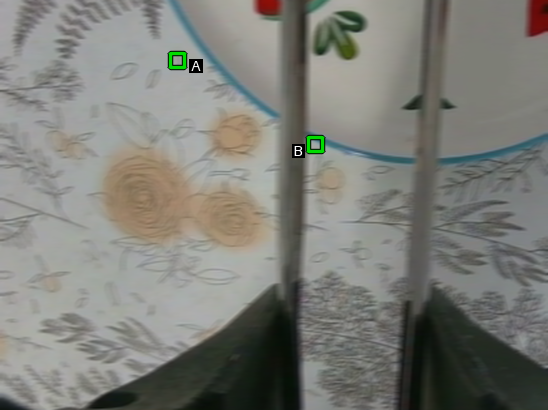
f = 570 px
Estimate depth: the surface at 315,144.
Approximately 24.0 cm.
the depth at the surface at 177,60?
I'd say 24.8 cm.
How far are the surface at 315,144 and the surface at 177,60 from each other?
Just about 6.8 cm.
